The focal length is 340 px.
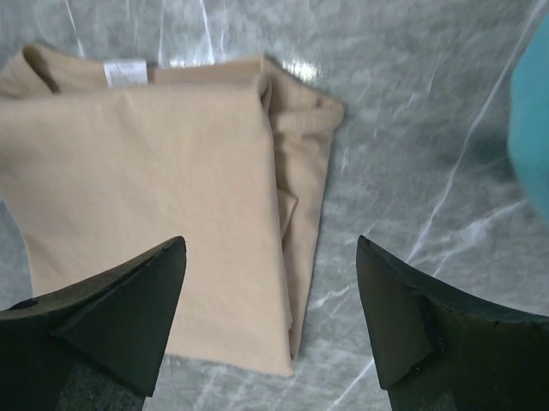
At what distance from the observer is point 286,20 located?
0.19 metres

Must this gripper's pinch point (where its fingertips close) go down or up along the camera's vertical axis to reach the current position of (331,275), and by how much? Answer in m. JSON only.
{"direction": "down", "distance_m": 0.033}

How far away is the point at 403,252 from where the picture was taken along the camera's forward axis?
0.22 m

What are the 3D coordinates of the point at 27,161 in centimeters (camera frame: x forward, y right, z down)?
(24.5, -18.7, -3.1)

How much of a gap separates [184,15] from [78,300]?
0.19 metres

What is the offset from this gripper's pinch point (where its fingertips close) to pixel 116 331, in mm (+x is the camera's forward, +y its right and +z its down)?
(-61, -38, 15)

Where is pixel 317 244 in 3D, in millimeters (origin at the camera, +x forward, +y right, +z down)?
(238, 26, 29)

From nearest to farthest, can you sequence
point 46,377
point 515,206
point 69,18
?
point 46,377 < point 515,206 < point 69,18

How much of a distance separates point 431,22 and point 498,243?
0.443 ft

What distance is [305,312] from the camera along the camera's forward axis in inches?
10.32

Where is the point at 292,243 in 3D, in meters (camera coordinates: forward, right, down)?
(0.235, 0.008, 0.028)

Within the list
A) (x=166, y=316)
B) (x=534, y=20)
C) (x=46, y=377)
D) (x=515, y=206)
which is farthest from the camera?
(x=515, y=206)

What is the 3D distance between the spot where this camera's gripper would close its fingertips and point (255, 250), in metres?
0.07

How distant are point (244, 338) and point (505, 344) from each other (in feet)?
0.74

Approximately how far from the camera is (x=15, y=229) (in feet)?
1.03

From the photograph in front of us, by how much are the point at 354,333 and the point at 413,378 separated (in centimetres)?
18.3

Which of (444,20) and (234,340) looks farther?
(234,340)

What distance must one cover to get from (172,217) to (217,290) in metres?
0.06

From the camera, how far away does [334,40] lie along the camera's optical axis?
0.621 ft

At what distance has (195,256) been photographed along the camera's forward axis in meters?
0.24

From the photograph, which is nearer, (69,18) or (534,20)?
(534,20)

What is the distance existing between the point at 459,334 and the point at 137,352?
0.09 meters

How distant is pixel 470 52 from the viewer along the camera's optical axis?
174 mm

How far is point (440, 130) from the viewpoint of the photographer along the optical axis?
0.19 meters

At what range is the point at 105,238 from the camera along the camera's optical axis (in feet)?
0.86

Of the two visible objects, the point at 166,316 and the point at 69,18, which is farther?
the point at 69,18

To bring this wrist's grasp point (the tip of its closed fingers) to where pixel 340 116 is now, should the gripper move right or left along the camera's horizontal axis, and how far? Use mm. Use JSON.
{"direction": "right", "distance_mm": 40}
